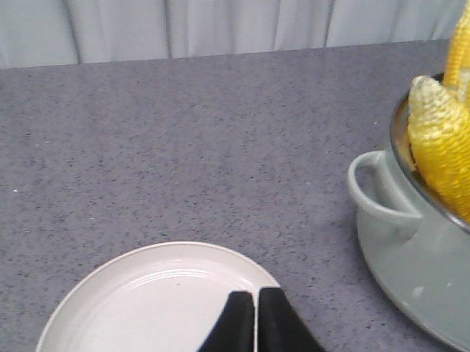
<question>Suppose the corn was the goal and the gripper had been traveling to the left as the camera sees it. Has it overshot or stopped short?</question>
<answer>overshot</answer>
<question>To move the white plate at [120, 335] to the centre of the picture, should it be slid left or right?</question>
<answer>right</answer>
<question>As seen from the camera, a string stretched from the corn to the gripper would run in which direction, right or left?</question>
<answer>left</answer>
